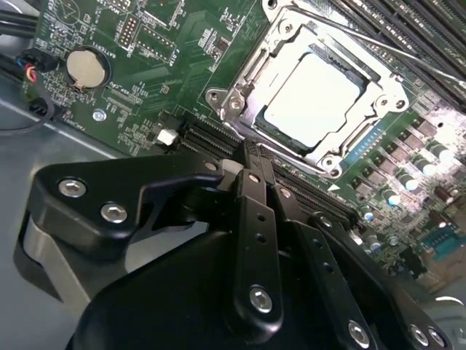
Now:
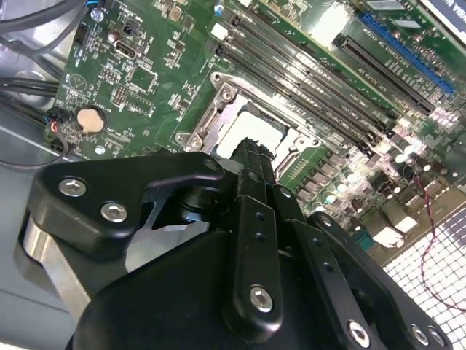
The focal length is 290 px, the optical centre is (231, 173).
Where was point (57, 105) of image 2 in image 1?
[38, 47]
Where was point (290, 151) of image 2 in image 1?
[365, 116]
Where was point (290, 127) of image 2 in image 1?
[370, 81]
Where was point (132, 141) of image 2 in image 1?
[145, 103]
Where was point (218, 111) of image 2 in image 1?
[272, 55]
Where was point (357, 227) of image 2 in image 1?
[442, 224]
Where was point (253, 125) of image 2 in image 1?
[319, 75]
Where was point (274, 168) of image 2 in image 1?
[341, 143]
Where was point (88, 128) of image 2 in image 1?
[82, 82]
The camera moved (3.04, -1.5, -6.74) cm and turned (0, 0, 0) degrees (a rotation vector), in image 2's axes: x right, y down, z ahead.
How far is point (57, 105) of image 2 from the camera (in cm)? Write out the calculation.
In image 1: (38, 47)
Lens distortion: small
Without the rotation = (38, 47) rotated by (0, 0, 0) degrees = (38, 47)
Parallax in y = 47 - 105 = -58 px
Pixels from centre = 47 - 173 = -126 px
Depth = (focal length · move down - pixels from centre · move ahead) / parallax = (290 · (-1.5) - (-126) · (-6.74)) / (-58) = (-435 - 849.24) / (-58) = -1284.24 / (-58) = 22.1 cm
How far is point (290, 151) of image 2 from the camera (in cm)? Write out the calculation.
In image 1: (365, 116)
Lens distortion: small
Without the rotation = (365, 116) rotated by (0, 0, 0) degrees = (365, 116)
Parallax in x = 365 - 290 = 75 px
Pixels from centre = 365 - 231 = 134 px
Depth = (focal length · move right - pixels from centre · move ahead) / parallax = (290 · 3.04 - 134 · (-6.74)) / 75 = (881.6 - (-903.16)) / 75 = 1784.76 / 75 = 23.8 cm
